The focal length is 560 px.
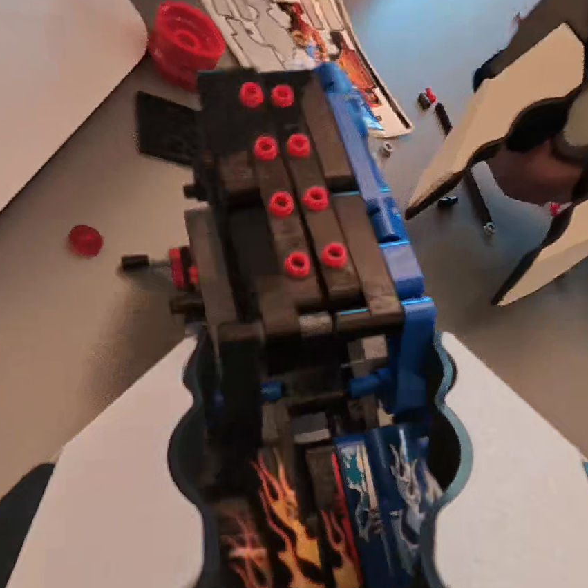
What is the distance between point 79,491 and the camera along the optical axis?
0.082m

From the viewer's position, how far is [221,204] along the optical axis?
0.478 feet

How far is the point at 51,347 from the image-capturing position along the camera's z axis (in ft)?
0.611

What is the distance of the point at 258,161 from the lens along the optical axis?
0.145m

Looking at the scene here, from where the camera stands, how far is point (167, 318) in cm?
21.4

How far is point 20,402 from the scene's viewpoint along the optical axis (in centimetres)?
17.2

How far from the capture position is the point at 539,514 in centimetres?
7.4

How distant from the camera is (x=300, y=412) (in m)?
0.139
